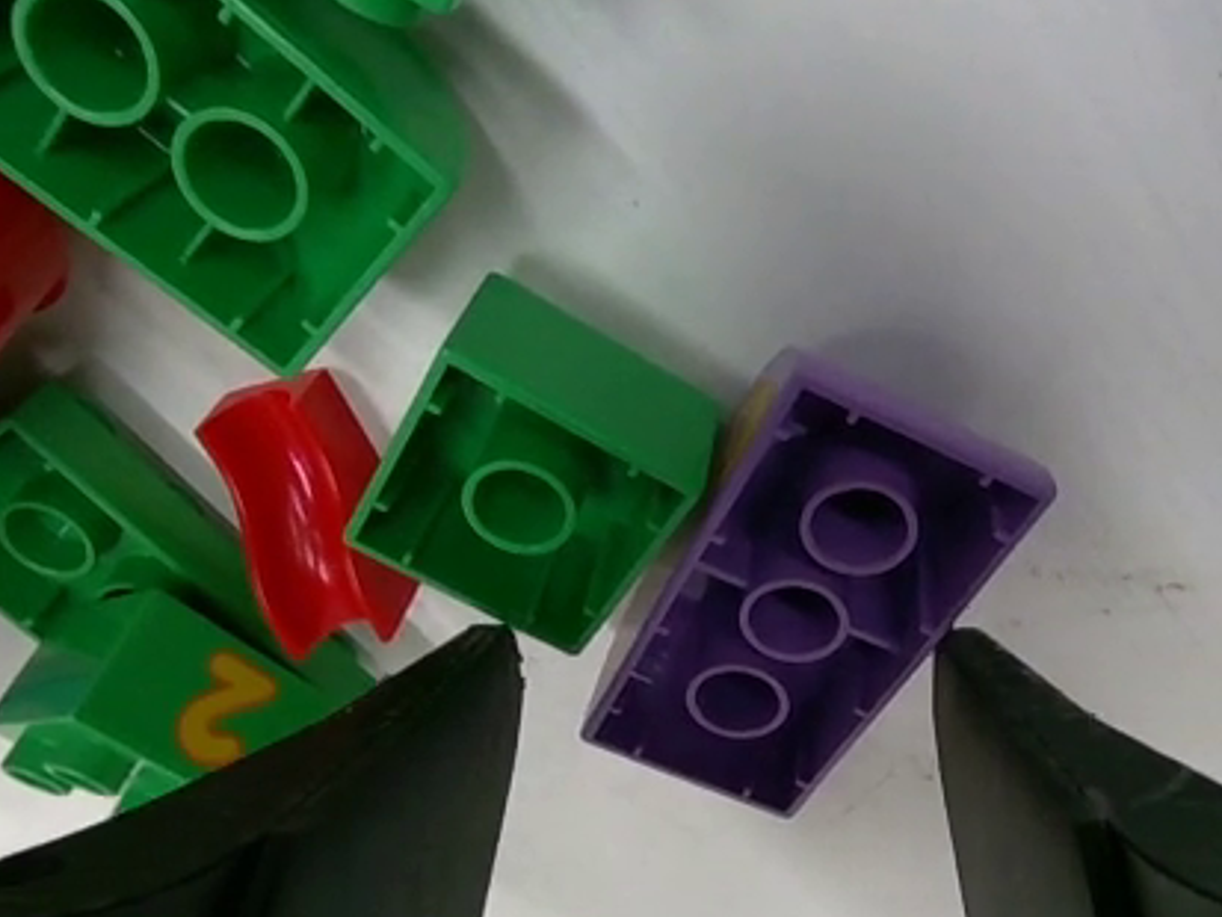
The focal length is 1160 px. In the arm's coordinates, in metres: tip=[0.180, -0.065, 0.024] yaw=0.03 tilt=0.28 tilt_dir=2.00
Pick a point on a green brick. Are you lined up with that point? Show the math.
Green brick: pixel (548, 465)
Where the gripper would land: (717, 654)
Gap right in the picture ≈ -0.017 m
Gap up in the picture ≈ 0.032 m
Picture right, in the arm's axes = (cos(yaw), sin(yaw)) = (cos(0.03), sin(0.03)) = (1.000, 0.030)
Picture up, in the arm's axes = (-sin(yaw), cos(yaw)) = (-0.030, 1.000)
Move = gap right × picture right + gap up × picture up = -0.017 × (1.000, 0.030) + 0.032 × (-0.030, 1.000) = (-0.018, 0.031) m
Target = tip + move = (0.180, -0.065) + (-0.018, 0.031) = (0.162, -0.034) m
Length of the move = √((-0.018)² + 0.031²) = 0.036 m
Lined up (within 0.02 m)? 0.036 ≥ 0.02, so no
